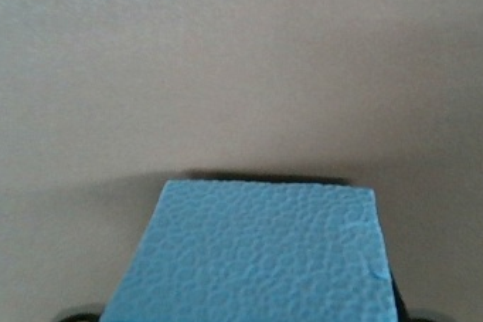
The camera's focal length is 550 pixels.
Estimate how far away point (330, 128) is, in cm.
15.5
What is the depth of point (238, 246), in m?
0.127
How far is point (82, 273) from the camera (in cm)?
17.0
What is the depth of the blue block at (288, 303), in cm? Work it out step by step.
Actual span ≈ 5.8 cm
Edge pixels: (109, 303), (394, 303)
Span in pixels = 394 - 109 = 285 px
Distance = focal length · actual span / span in pixels = 550 · 5.8 / 285 = 11.2 cm
